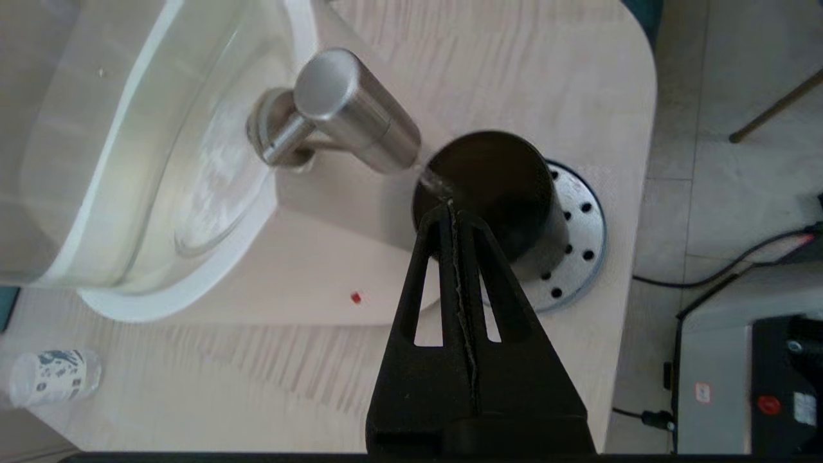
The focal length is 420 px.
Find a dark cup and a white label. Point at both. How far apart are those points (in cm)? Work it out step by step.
Dark cup: at (494, 186), depth: about 21.7 cm
White label: at (54, 377), depth: about 54.8 cm
Difference in the image plane: about 55.7 cm
Depth difference = 54.8 - 21.7 = 33.1 cm
Distance = sqrt(difference in the image plane^2 + depth difference^2) = sqrt(55.7^2 + 33.1^2) = 64.8 cm
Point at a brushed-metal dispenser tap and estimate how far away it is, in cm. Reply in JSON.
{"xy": [353, 109], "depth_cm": 12.8}
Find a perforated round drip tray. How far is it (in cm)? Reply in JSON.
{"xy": [581, 226], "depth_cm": 30.3}
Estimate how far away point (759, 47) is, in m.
0.927
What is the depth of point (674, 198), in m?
0.946
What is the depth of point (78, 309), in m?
0.667
